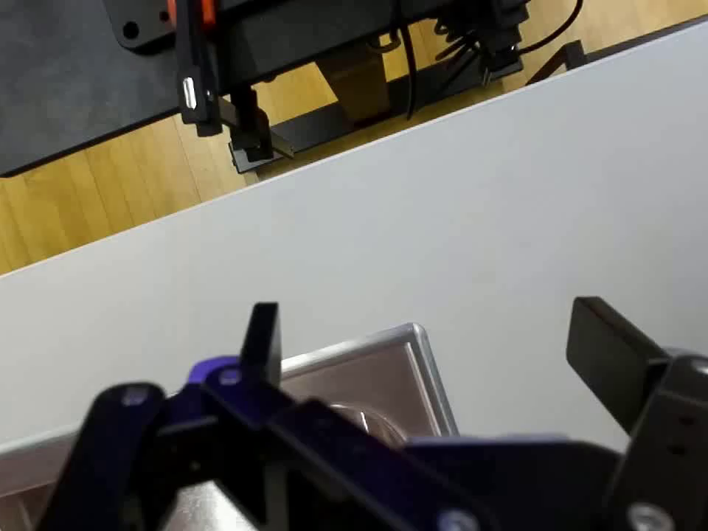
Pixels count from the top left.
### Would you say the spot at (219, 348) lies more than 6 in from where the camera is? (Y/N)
Y

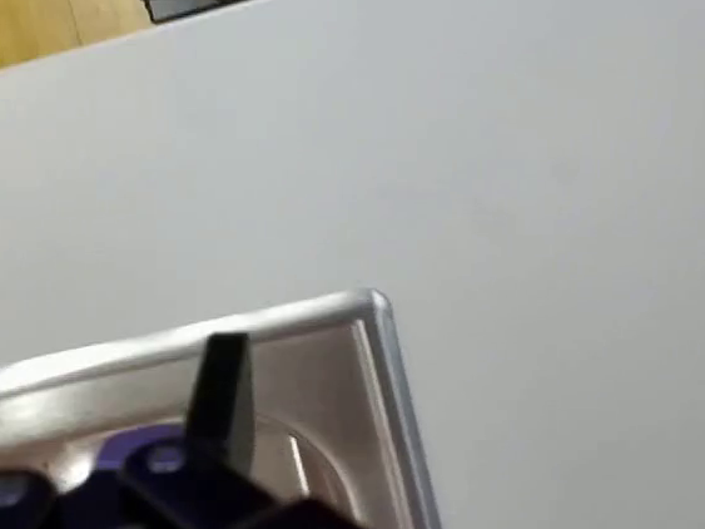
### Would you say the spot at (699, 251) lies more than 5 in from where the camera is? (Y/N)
Y

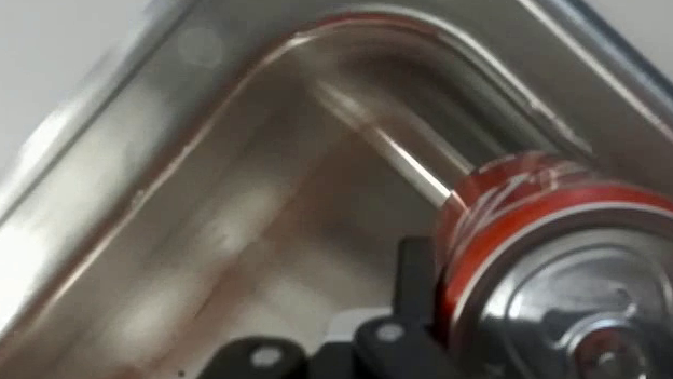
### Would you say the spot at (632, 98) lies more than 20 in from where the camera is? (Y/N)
N

